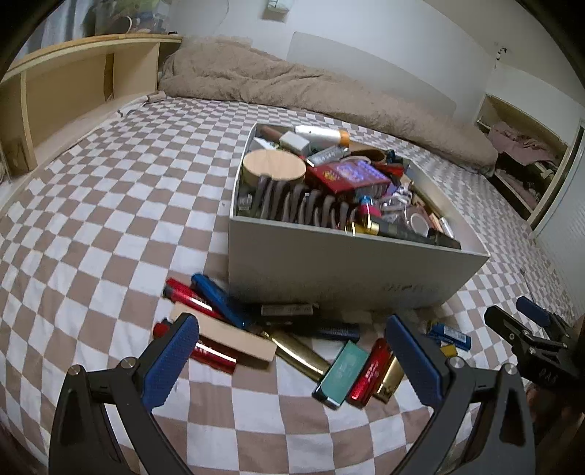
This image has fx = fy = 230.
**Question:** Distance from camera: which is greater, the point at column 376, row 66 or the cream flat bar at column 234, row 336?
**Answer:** point at column 376, row 66

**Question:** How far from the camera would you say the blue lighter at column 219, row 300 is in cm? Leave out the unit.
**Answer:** 19.8

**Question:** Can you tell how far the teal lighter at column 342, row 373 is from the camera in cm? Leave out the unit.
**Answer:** 17.9

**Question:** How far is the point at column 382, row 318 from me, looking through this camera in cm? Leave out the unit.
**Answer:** 24.3

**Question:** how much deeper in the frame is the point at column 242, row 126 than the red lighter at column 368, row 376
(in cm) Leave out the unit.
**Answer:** 38.4

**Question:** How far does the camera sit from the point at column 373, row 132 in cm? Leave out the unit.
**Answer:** 84.7

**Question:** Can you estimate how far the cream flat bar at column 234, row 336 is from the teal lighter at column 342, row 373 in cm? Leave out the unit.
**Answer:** 10.2

